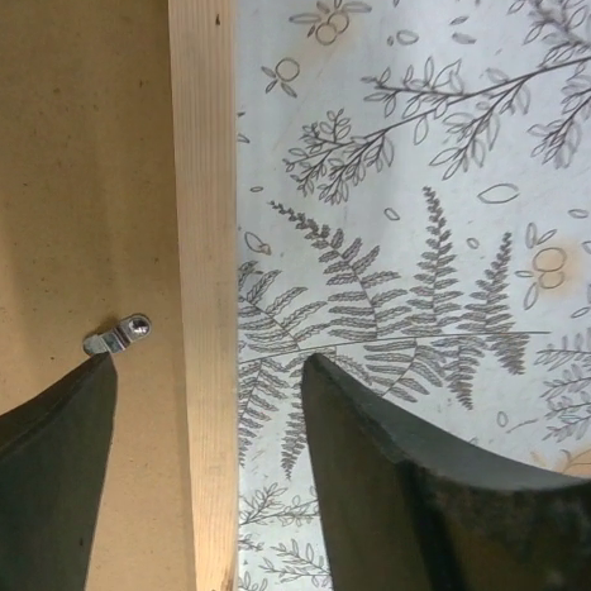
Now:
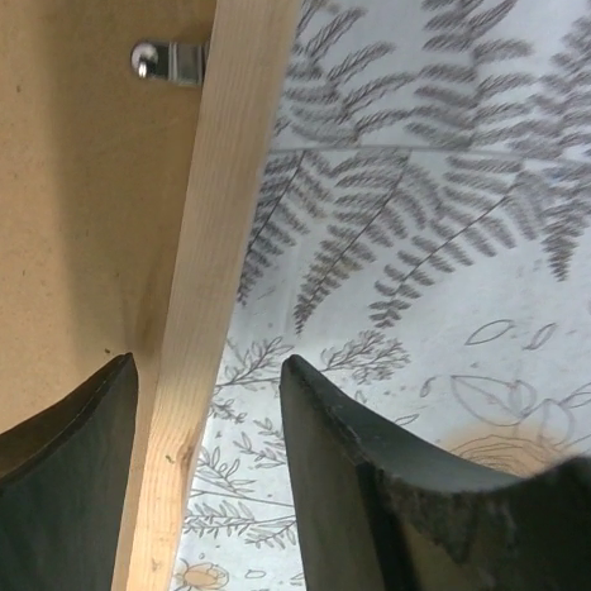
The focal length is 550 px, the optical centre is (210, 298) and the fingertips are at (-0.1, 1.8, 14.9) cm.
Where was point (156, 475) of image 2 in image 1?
out of view
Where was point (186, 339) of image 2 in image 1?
[205, 504]
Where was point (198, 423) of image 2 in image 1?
[231, 562]
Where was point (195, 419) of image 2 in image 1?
[228, 559]
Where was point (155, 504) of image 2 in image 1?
out of view
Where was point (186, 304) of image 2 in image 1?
[199, 480]
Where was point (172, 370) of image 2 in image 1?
[199, 527]
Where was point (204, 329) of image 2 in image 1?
[220, 497]
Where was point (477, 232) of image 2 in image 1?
[399, 388]
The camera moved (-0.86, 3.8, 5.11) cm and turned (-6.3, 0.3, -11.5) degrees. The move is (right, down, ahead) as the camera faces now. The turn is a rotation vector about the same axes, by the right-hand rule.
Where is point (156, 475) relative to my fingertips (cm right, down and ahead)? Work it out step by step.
Match in image 1: out of view, so can't triangulate
Estimated depth ≈ 17.5 cm
Right of the camera = (x - centre x) × depth / focal length = (156 - 210) × 17.5 / 550 = -1.7 cm
Down from the camera = (y - centre y) × depth / focal length = (475 - 298) × 17.5 / 550 = 5.6 cm
Offset = (right, down, depth) - fingertips = (-1.7, 5.6, 17.5) - (-0.1, 1.8, 14.9) = (-1.6, 3.8, 2.6) cm
Would closing now pinch that exact spot? no
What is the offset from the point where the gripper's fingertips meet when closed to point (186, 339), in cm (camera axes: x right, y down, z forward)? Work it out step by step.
Match in image 1: (205, 504)
Lens distortion: small
Without the rotation = (205, 504) rotated by (6.3, -0.3, 11.5) degrees = (169, 433)
Parallax in y = 433 - 339 = 94 px
Pixels from centre = 433 - 298 = 135 px
Depth = (focal length × move down - pixels from centre × move ahead) / parallax = (550 × 3.8 - 135 × 5.11) / 94 = (2090 - 689.85) / 94 = 1400.15 / 94 = 14.9 cm
Right of the camera = (x - centre x) × depth / focal length = (186 - 210) × 14.9 / 550 = -0.7 cm
Down from the camera = (y - centre y) × depth / focal length = (339 - 298) × 14.9 / 550 = 1.1 cm
Offset = (right, down, depth) - fingertips = (-0.7, 1.1, 14.9) - (-0.1, 1.8, 14.9) = (-0.6, -0.7, 0.0) cm
Would closing now pinch that exact spot? maybe
